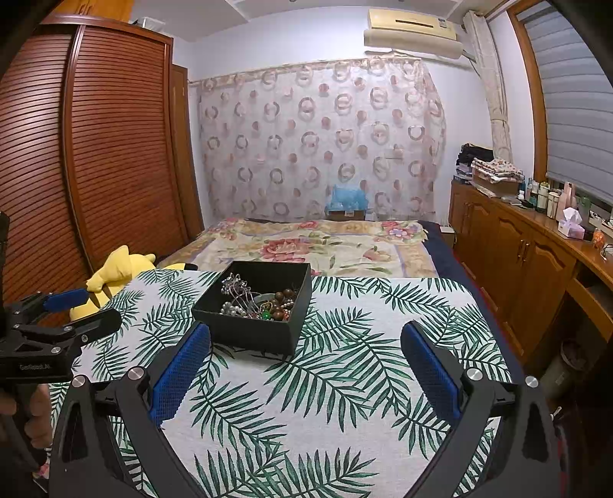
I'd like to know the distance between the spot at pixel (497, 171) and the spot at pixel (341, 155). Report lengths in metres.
roughly 1.308 m
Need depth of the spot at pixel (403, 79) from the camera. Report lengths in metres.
roughly 1.473 m
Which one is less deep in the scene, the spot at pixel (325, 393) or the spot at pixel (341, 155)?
the spot at pixel (325, 393)
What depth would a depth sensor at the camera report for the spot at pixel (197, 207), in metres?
roughly 2.278 m
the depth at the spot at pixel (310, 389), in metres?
roughly 0.221 m
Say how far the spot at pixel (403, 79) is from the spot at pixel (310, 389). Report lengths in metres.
roughly 2.265 m
